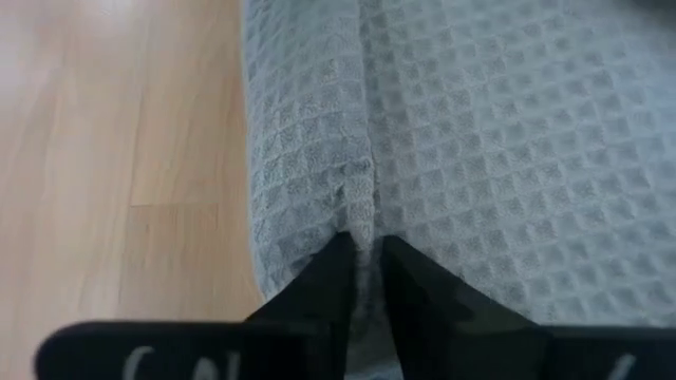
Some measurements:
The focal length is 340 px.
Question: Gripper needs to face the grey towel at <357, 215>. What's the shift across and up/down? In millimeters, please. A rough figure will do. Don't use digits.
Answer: left by five millimetres, up by thirteen millimetres

